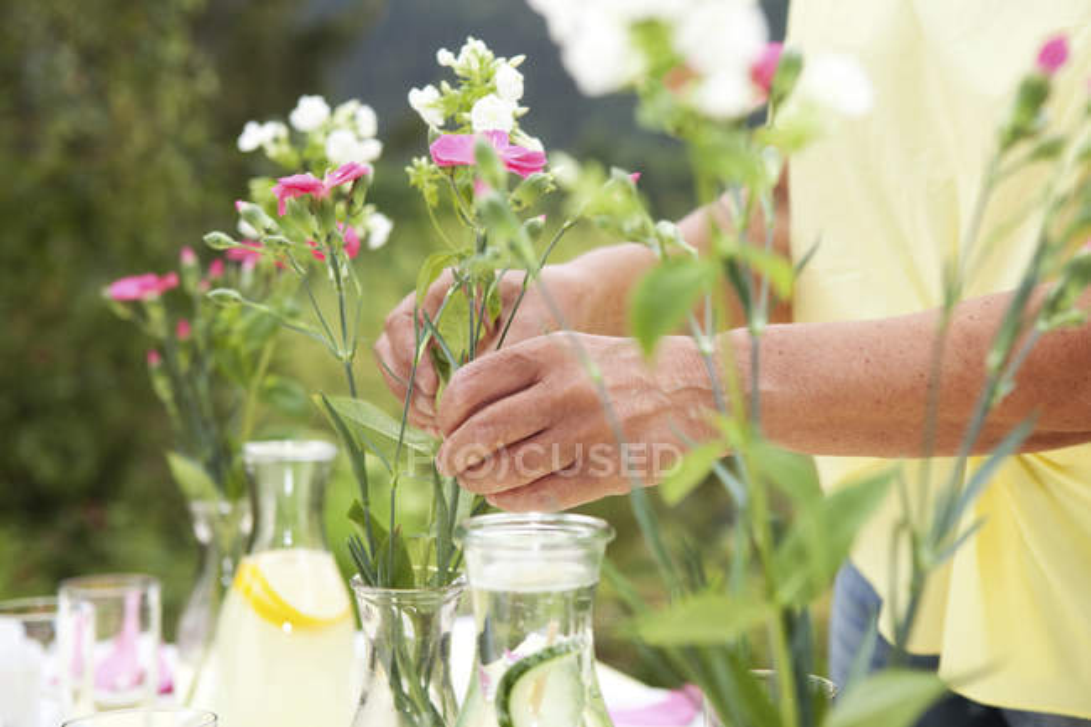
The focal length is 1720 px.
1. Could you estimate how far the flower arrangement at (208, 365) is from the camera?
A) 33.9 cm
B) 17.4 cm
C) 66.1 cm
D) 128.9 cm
D) 128.9 cm
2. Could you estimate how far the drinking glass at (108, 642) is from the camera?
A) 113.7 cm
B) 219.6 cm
A) 113.7 cm
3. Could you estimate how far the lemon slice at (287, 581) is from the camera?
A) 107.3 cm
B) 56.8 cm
A) 107.3 cm
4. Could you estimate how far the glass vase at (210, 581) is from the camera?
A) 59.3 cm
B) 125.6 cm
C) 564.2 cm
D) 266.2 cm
B) 125.6 cm
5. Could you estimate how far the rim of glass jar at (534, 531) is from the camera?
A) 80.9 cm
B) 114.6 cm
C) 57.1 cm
A) 80.9 cm
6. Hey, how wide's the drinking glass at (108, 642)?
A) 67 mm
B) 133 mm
A) 67 mm
